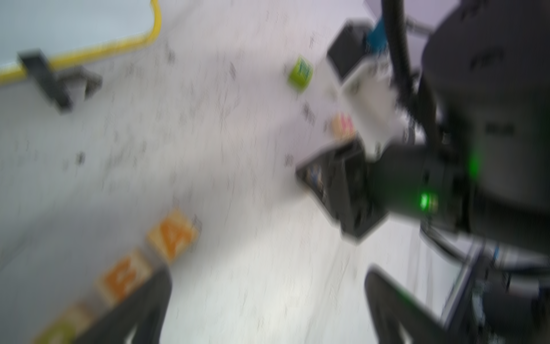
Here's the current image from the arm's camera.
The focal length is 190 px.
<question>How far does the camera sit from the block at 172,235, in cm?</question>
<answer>Roughly 16.3 cm from the viewpoint.</answer>
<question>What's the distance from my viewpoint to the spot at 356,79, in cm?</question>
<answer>Roughly 14.8 cm.</answer>
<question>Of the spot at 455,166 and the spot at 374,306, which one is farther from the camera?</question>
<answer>Farther: the spot at 455,166</answer>
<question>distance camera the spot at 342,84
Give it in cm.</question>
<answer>Around 15.1 cm.</answer>
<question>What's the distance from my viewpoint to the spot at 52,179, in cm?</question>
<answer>About 15.4 cm.</answer>
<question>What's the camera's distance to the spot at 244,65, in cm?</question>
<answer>I'd estimate 26.6 cm.</answer>
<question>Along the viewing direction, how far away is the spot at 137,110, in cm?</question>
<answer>About 19.4 cm from the camera.</answer>
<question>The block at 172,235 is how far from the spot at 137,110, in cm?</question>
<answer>About 12.3 cm, straight-line.</answer>
